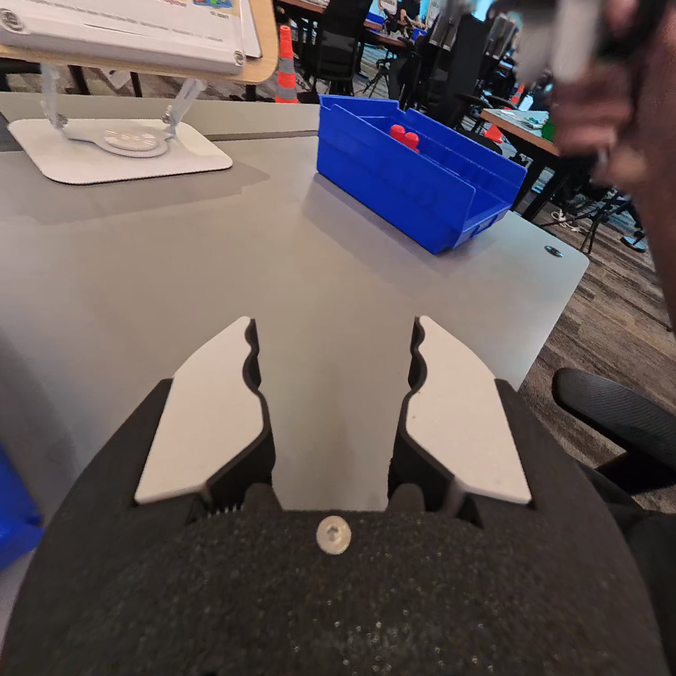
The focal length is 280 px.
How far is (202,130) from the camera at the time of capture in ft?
1.59

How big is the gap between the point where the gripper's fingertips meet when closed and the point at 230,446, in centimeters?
8.7

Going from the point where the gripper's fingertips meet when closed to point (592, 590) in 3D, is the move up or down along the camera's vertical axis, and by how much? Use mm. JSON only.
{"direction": "down", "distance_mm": 51}

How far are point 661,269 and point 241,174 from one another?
0.52 meters

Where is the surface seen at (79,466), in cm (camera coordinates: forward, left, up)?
(16.7, 15.2, -7.5)

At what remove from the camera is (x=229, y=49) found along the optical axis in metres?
0.32

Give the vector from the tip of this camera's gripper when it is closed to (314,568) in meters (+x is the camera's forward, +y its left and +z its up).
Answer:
(-0.098, 0.003, -0.046)

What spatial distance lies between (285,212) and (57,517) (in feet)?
1.30

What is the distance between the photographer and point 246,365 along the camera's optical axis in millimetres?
94

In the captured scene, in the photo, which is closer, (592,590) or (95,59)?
(592,590)

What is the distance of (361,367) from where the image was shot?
0.26 meters

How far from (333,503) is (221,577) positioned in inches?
6.35

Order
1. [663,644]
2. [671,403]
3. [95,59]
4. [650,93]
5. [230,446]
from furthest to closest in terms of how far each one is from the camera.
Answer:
[671,403], [95,59], [650,93], [663,644], [230,446]

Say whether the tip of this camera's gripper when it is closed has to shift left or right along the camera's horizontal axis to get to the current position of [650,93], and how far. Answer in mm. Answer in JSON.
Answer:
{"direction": "right", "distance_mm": 229}

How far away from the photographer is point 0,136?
0.34m

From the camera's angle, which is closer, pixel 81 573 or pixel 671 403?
pixel 81 573

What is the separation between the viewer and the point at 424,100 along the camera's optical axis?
287.4 centimetres

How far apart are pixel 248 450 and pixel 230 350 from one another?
1.72 inches

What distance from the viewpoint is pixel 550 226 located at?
268.0 cm

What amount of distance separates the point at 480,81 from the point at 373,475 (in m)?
4.83

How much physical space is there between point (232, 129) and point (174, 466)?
2.083 feet

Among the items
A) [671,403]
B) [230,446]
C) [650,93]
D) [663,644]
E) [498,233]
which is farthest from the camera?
[671,403]

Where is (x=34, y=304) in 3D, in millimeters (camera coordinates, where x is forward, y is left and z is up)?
(221, 237, 26)

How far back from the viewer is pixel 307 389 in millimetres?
235

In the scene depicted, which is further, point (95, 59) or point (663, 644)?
point (95, 59)

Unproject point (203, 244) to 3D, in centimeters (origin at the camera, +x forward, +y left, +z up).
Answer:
(31.2, 14.8, 10.3)

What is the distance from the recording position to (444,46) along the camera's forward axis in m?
2.46
